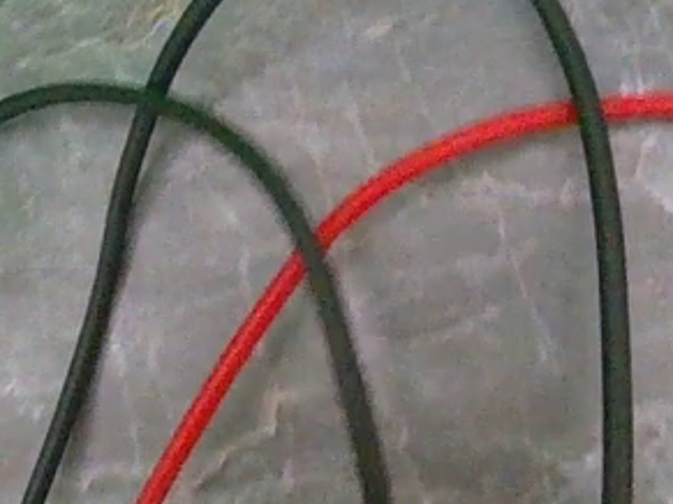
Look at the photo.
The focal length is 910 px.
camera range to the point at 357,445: 0.123 meters
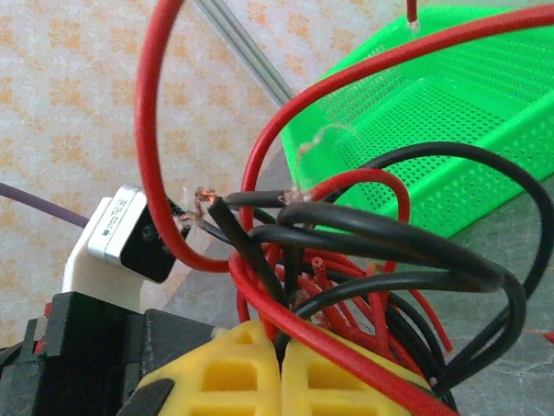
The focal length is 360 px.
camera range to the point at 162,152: 0.694 meters
